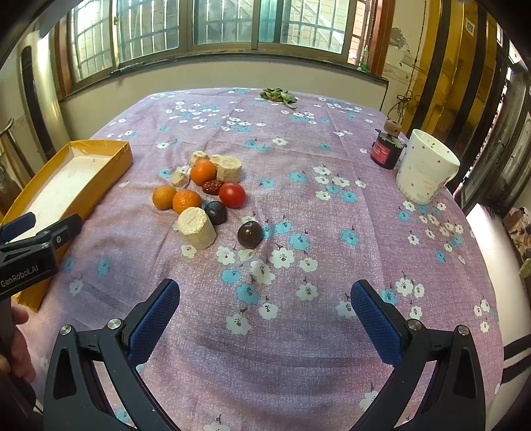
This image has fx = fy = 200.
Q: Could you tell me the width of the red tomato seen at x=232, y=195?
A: 3.2 cm.
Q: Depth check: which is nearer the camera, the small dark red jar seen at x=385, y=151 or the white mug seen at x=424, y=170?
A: The white mug.
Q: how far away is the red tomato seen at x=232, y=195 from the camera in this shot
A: 22.9 cm.
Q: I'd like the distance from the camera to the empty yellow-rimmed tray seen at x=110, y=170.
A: 24.6 cm.
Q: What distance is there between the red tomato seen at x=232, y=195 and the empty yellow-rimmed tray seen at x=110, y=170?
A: 21.2 cm.
